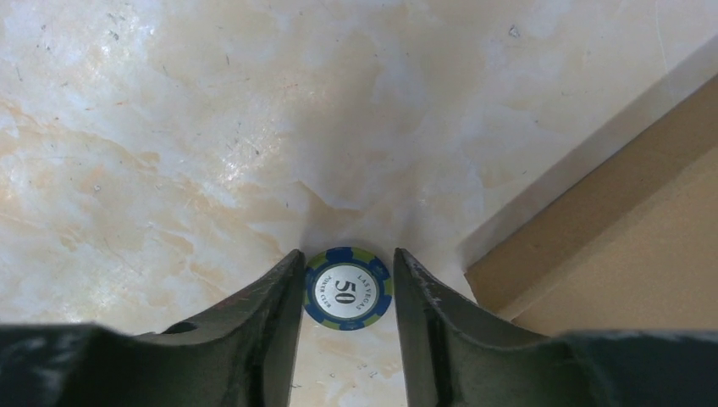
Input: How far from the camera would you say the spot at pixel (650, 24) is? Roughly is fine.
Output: 12 cm
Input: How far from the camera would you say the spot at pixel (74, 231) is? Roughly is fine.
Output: 15 cm
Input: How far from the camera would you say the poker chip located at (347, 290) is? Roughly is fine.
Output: 15 cm
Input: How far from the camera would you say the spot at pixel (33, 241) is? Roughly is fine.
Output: 15 cm
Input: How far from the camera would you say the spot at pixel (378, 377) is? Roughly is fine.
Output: 18 cm
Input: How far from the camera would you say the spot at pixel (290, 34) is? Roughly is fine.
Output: 12 cm
